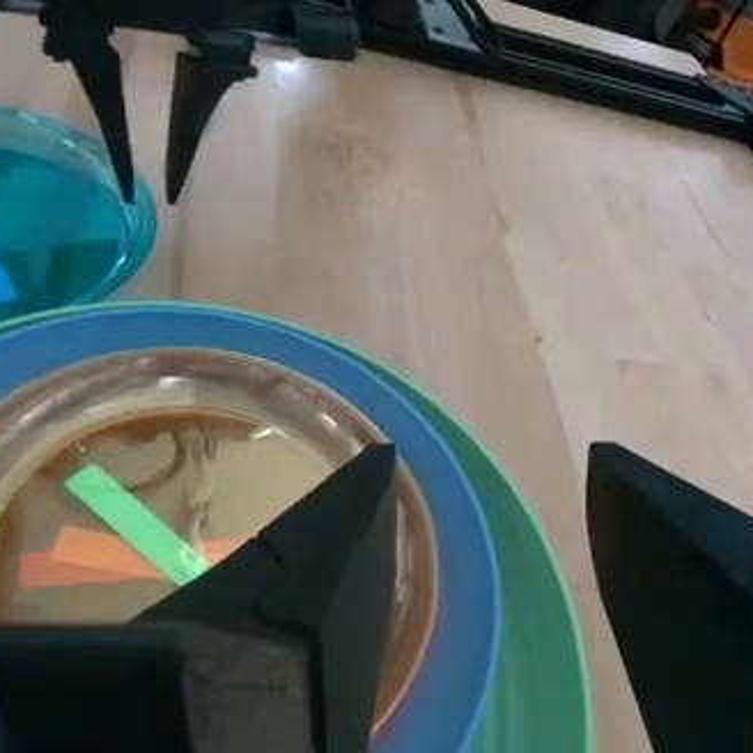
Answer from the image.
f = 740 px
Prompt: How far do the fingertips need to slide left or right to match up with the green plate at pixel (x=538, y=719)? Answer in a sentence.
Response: With respect to the gripper tips, the lateral displacement of the green plate at pixel (x=538, y=719) is 2.7 centimeters to the right.

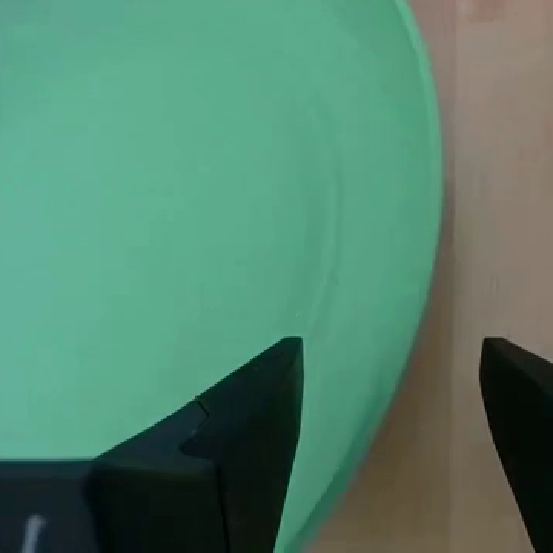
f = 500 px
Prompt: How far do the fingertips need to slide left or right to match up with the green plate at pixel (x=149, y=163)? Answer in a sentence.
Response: With respect to the gripper tips, the lateral displacement of the green plate at pixel (x=149, y=163) is 7.5 centimeters to the left.

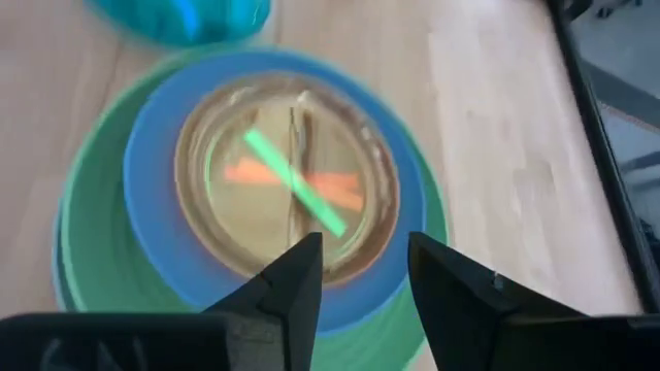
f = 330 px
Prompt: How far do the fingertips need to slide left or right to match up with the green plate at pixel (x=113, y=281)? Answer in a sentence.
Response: With respect to the gripper tips, the lateral displacement of the green plate at pixel (x=113, y=281) is 11.9 centimeters to the left.

